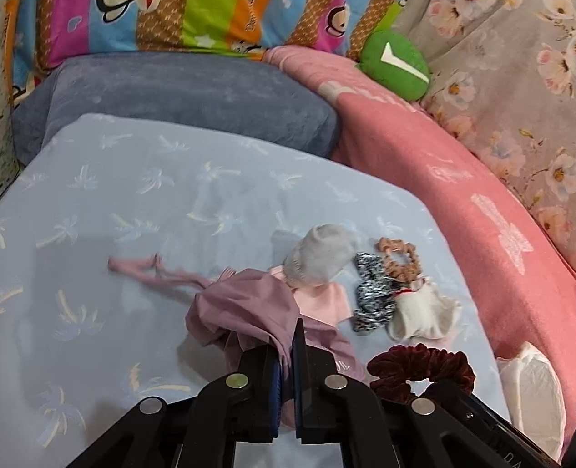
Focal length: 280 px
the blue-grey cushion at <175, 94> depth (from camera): 0.463 meters.
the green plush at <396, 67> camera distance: 1.003 meters.
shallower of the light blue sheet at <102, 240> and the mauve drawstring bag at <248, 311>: The mauve drawstring bag.
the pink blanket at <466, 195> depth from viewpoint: 0.543 meters.
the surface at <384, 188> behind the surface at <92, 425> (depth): 0.360 meters.
